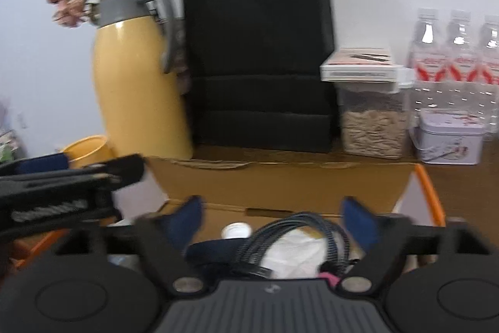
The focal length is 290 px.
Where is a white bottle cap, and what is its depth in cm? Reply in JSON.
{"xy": [239, 229], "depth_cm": 29.3}
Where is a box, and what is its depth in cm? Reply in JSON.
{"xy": [449, 135], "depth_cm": 36.2}
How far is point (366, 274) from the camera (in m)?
0.060
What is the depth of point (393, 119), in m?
0.390
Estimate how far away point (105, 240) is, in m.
0.073
